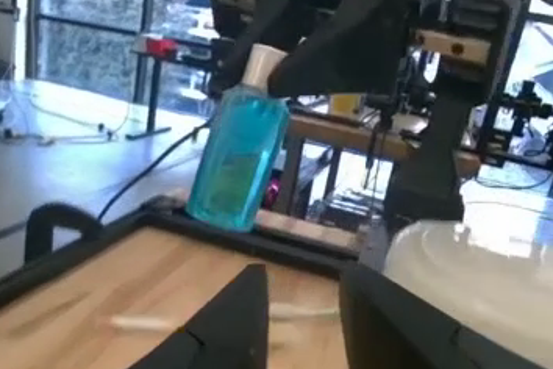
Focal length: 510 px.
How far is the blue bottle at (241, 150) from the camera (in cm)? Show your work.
True size ≈ 8.9 cm
Edges: (215, 224), (277, 50)
Size in pixels = √((277 − 215)² + (224 − 50)²) = 185 px
Distance from the camera = focal length × true size / size in pixels = 510 × 8.9 / 185 = 24.5 cm
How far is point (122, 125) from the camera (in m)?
4.559
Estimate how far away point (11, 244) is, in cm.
234.5
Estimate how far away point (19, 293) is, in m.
0.495
